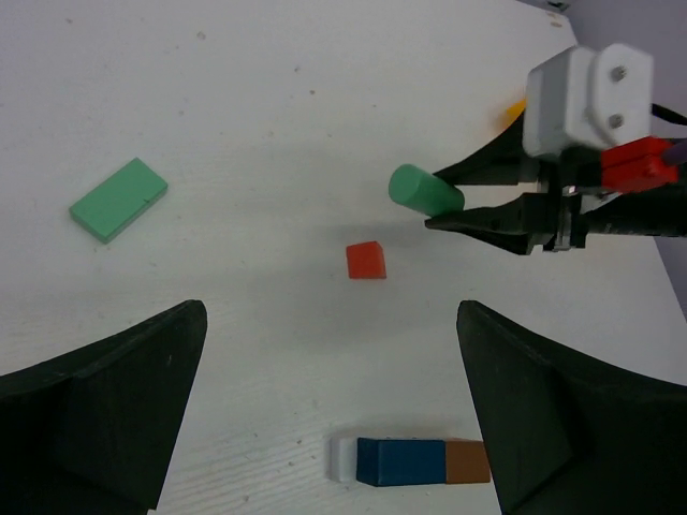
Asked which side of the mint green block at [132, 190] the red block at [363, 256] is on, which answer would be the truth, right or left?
right
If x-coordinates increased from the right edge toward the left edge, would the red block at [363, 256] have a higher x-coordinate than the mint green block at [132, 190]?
no
